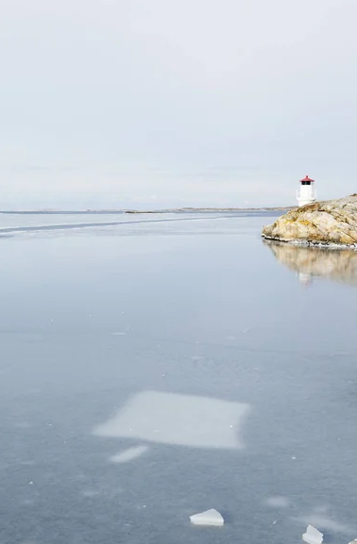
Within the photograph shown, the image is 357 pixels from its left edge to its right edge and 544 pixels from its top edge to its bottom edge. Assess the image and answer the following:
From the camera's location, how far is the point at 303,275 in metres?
19.4

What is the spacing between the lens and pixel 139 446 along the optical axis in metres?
5.32

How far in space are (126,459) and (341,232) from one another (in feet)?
113

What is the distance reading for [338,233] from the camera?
1464 inches

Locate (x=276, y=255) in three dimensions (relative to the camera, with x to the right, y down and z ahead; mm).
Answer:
(5338, -930, 28802)

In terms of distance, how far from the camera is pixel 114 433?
564cm

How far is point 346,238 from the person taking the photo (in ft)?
120

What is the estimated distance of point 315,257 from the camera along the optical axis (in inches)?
1070

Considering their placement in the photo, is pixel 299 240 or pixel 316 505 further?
pixel 299 240

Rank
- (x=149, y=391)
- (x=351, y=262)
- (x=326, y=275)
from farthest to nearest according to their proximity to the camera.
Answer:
1. (x=351, y=262)
2. (x=326, y=275)
3. (x=149, y=391)

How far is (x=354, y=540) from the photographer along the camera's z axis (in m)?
3.39

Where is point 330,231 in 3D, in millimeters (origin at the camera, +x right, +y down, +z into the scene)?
(10884, -2918, 37850)

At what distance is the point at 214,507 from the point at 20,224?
250ft

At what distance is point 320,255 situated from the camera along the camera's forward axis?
1141 inches

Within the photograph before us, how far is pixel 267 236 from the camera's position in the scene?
45582 millimetres

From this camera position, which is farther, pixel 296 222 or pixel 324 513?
pixel 296 222

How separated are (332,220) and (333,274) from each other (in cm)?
1956

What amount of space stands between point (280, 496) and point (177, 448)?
1248 millimetres

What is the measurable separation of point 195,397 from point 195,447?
4.82 ft

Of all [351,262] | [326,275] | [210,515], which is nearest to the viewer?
[210,515]

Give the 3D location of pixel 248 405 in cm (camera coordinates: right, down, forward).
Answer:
(86, 163, 642)

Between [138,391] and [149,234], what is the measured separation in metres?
44.6
